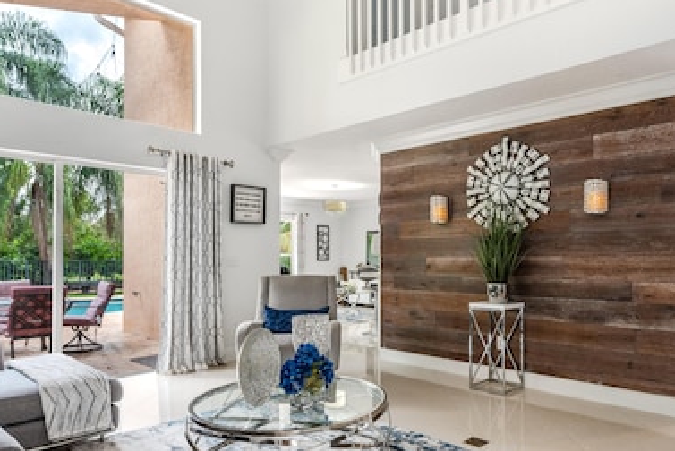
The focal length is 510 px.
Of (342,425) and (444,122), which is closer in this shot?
(342,425)

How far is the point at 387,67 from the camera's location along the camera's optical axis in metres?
4.45

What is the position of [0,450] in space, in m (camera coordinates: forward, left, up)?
(2.07, 1.26, -0.86)

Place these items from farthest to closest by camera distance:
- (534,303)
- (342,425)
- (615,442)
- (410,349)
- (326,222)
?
(326,222)
(410,349)
(534,303)
(615,442)
(342,425)

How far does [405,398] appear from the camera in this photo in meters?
4.04

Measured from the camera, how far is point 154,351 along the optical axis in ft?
18.0

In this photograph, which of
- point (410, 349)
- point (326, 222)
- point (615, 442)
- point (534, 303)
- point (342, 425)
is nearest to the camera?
point (342, 425)

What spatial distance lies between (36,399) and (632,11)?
4056 millimetres

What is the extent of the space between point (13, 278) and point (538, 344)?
434 centimetres

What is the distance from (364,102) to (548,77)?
1.73 meters

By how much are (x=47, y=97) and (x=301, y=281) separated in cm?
260

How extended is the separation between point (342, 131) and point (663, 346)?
3.33 meters

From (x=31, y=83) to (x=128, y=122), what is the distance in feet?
2.45

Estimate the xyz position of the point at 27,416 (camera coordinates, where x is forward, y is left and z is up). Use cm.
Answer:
(285, 161, -101)

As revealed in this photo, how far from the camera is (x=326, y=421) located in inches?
89.8

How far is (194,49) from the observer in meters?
5.43

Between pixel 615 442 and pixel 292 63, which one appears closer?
pixel 615 442

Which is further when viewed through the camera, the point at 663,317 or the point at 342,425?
the point at 663,317

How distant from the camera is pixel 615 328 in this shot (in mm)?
3622

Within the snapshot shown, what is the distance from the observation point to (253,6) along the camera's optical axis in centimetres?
576

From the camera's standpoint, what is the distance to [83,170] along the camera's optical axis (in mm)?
4814

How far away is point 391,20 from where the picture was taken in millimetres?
4460

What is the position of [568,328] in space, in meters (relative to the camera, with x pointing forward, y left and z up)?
(3.91, -1.89, -0.84)
